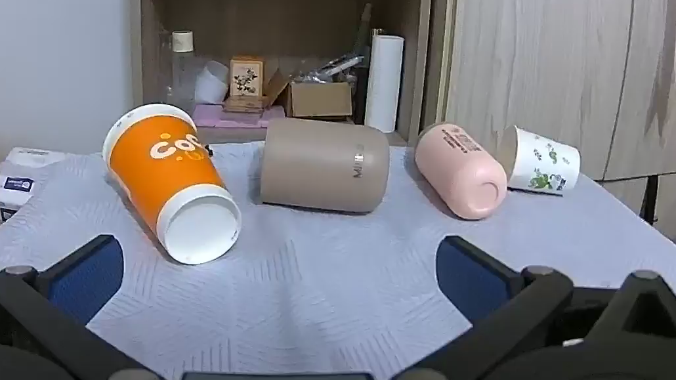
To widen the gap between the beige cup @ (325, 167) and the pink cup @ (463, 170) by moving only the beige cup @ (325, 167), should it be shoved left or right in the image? Left.
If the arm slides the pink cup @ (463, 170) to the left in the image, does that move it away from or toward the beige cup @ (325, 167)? Toward.
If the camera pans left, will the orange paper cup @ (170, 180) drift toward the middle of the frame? Yes.
